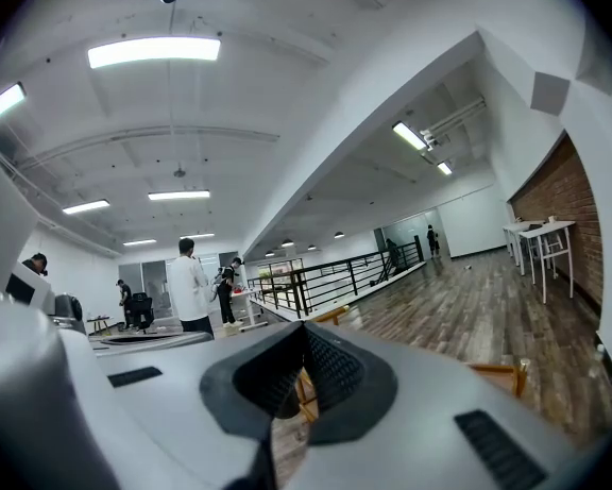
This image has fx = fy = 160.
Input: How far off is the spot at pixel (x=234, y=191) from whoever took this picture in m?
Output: 4.34 m
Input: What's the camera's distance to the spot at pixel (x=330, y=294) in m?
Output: 3.61 m
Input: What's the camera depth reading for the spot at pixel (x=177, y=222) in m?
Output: 5.35 m
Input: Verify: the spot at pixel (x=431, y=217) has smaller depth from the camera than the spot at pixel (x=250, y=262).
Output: Yep
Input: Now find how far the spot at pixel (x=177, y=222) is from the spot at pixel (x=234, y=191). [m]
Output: 3.21 m
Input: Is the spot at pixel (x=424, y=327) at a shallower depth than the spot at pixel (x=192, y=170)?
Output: Yep
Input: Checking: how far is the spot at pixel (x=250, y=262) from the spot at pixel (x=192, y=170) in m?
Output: 3.97 m
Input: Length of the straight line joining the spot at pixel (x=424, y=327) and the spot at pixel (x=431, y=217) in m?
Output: 4.67 m
